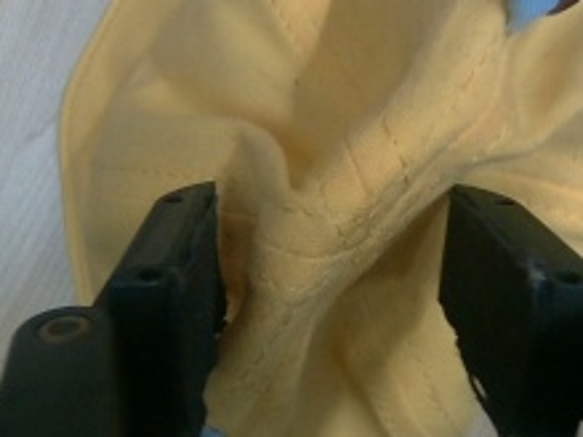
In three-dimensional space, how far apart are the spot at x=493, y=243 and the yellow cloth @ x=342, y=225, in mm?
23 millimetres
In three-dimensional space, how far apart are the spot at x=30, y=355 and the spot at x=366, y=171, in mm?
52 millimetres
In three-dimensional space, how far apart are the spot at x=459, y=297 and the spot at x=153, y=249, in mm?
52 millimetres
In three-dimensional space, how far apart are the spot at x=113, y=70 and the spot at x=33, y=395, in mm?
147 millimetres
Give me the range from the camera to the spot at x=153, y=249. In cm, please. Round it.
8 centimetres
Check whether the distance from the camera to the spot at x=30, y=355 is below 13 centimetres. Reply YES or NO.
YES
